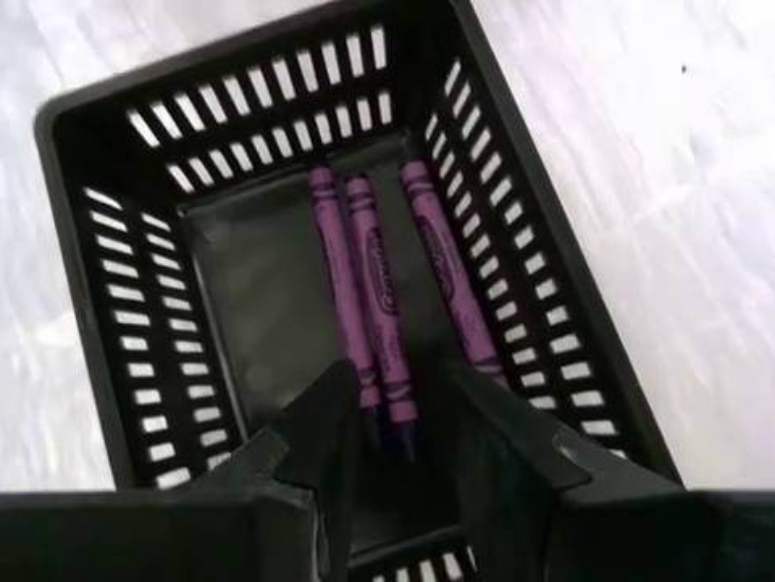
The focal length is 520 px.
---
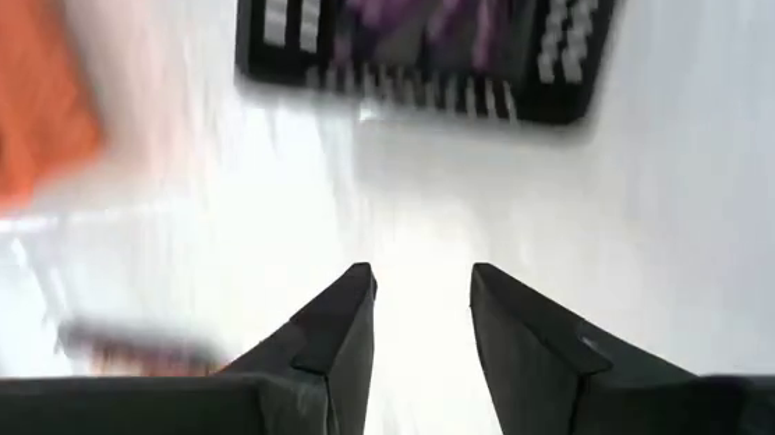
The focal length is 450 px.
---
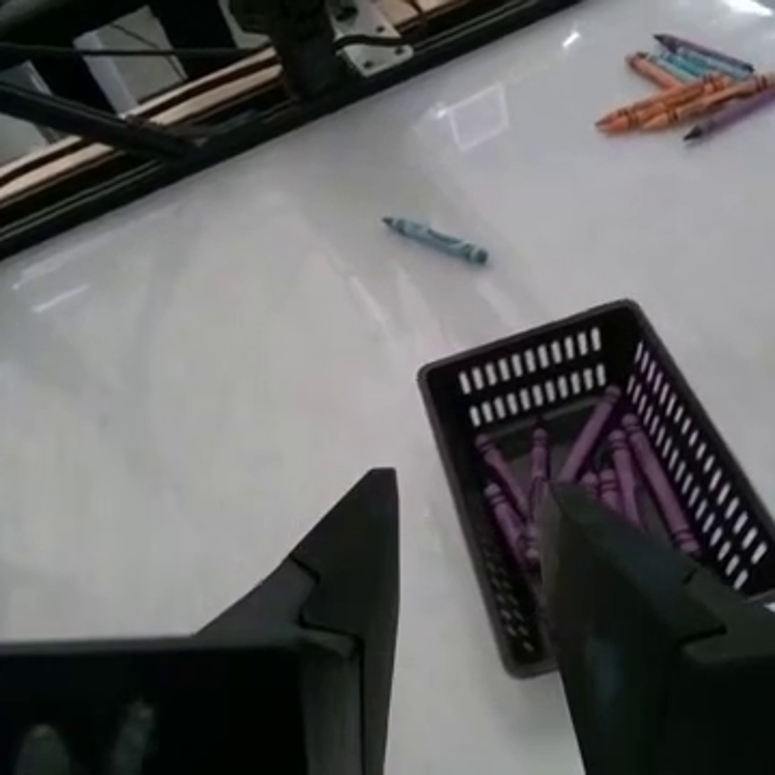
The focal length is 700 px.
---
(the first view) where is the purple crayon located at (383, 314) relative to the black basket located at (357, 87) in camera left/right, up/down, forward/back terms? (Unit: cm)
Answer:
Right by 0.8 cm, down by 6.7 cm and forward by 0.7 cm
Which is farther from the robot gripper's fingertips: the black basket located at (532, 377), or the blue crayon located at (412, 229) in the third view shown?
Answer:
The blue crayon
